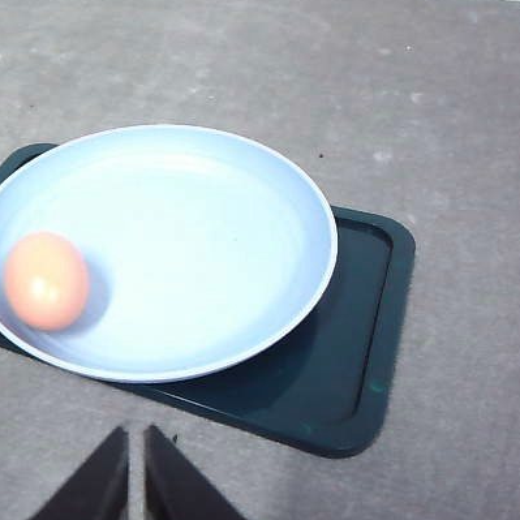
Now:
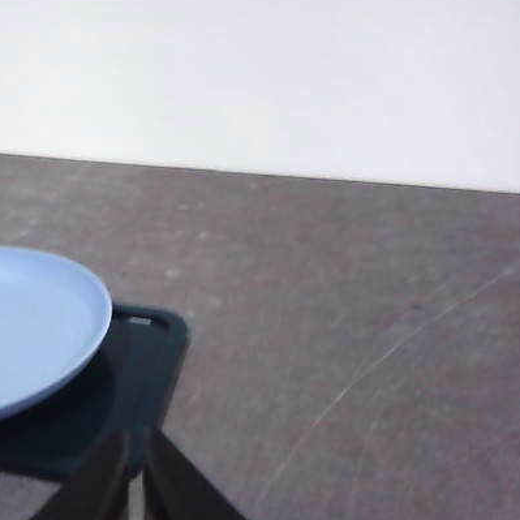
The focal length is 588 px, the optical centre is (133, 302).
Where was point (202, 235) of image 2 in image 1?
[414, 96]
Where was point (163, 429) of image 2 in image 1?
[395, 383]
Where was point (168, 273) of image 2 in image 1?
[377, 155]
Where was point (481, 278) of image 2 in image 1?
out of view
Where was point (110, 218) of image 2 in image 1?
[294, 68]
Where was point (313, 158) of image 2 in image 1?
out of view
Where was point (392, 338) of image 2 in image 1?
out of view
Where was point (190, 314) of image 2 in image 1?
[412, 220]
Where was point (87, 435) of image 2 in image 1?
[311, 388]
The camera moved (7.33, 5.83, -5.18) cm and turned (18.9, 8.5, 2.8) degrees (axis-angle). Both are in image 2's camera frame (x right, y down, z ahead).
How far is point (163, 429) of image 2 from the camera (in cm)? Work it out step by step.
Match in image 1: (395, 383)
Lens distortion: small
Corrected for the turn = (395, 383) rotated by (-18.9, -8.5, -2.8) degrees = (325, 575)
Disparity in x = 325 - 163 = 162 px
Pixels from centre = 325 - 133 = 192 px
Depth = (focal length * move right - pixels from centre * move ahead) / disparity = (588 * 7.33 - 192 * (-5.18)) / 162 = (4310.04 - (-994.56)) / 162 = 5304.6 / 162 = 32.7 cm
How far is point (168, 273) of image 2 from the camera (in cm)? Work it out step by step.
Match in image 1: (377, 155)
Lens distortion: small
Corrected for the turn = (377, 155) rotated by (-18.9, -8.5, -2.8) degrees = (272, 346)
Disparity in x = 272 - 168 = 104 px
Pixels from centre = 272 - 133 = 139 px
Depth = (focal length * move right - pixels from centre * move ahead) / disparity = (588 * 7.33 - 139 * (-5.18)) / 104 = (4310.04 - (-720.02)) / 104 = 5030.06 / 104 = 48.4 cm
